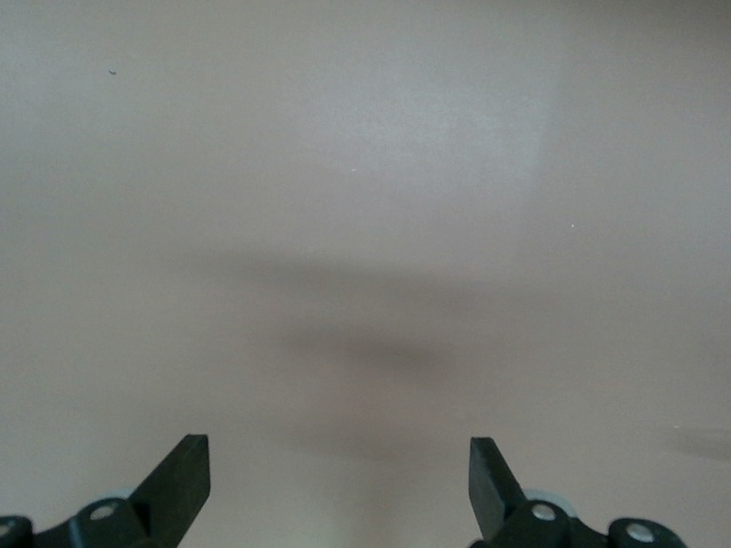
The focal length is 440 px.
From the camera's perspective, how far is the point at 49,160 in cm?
54.7

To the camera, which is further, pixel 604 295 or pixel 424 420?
pixel 424 420

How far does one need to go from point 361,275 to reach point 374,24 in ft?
0.95

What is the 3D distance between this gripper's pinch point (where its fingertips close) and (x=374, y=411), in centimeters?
45.1

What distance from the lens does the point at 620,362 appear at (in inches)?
22.28

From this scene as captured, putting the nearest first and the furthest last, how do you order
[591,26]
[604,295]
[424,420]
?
[591,26], [604,295], [424,420]

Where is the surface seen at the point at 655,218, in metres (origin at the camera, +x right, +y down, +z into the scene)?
(0.341, -0.072, 0.524)

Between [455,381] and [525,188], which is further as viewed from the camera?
[455,381]

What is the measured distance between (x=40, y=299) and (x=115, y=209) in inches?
6.70

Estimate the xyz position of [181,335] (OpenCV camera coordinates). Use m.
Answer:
(-0.251, 0.075, 0.589)

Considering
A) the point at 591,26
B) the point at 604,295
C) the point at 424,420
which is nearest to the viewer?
the point at 591,26

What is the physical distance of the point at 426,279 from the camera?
555 millimetres

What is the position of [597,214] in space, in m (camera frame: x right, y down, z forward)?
(0.274, -0.078, 0.526)

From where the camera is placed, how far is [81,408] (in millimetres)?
622

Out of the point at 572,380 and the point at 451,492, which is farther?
the point at 451,492

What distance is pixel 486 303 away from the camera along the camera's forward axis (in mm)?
558

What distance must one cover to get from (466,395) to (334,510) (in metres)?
0.26

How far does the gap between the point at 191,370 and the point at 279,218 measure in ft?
0.80

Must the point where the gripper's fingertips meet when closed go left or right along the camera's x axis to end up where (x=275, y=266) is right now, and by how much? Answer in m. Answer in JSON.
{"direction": "left", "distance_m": 0.108}

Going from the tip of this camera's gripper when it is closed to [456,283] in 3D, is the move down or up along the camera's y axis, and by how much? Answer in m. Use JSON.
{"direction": "up", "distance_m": 0.056}

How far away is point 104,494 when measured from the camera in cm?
65.4

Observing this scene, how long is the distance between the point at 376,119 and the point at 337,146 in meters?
0.06

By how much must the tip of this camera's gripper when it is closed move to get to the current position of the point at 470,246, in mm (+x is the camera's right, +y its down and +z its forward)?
(134, -103, 379)

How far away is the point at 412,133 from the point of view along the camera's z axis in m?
0.52

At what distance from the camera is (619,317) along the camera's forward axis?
553 mm

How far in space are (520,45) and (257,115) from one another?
1.017 feet

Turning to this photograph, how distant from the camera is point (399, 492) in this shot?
24.57 inches
